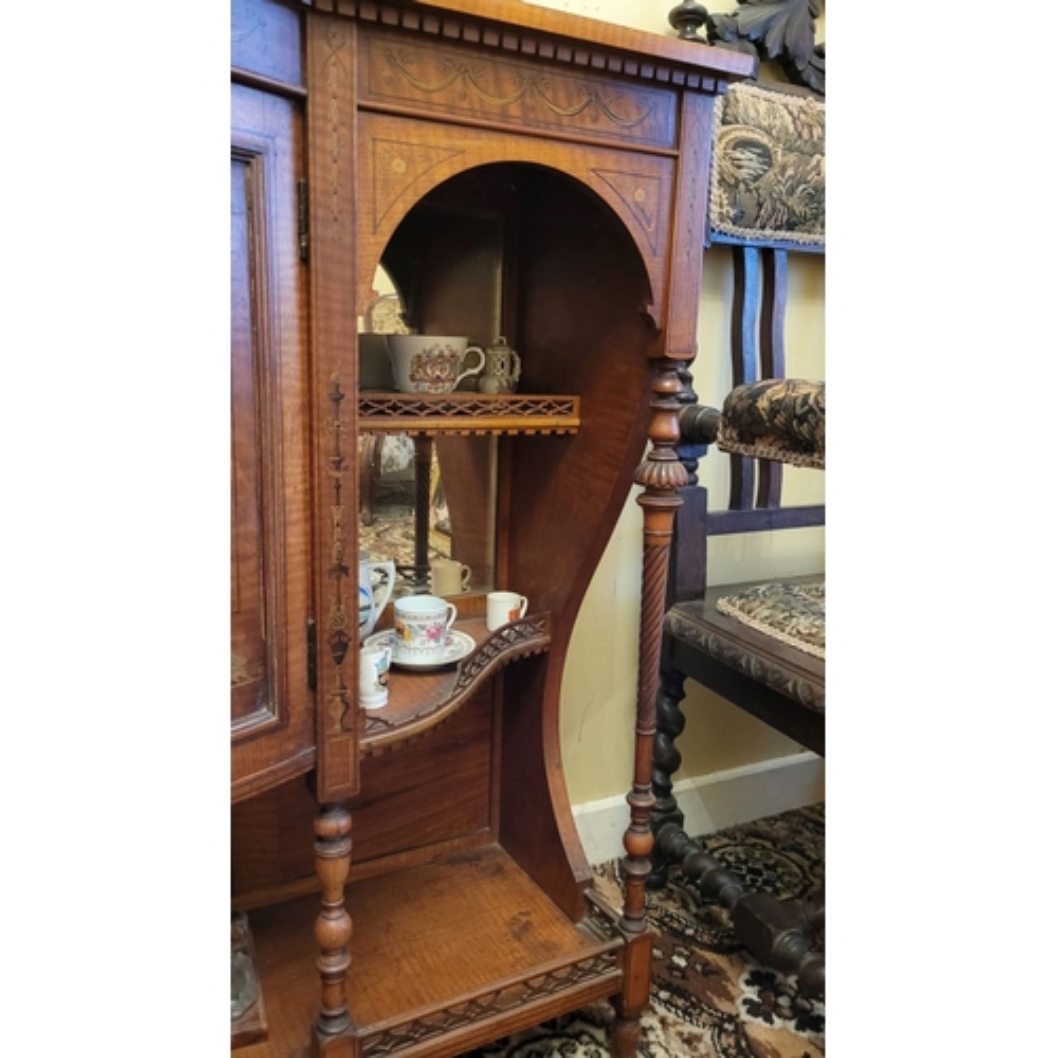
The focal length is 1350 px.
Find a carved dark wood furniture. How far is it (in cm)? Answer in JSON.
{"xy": [724, 614], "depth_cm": 212.0}
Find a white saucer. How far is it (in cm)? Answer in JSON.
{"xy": [441, 661], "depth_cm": 175.1}
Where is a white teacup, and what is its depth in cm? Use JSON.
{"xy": [430, 362], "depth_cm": 172.0}
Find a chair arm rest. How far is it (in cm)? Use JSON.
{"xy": [777, 422], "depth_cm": 182.4}
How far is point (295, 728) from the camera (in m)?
1.458
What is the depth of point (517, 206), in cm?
187.9
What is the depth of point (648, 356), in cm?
169.2
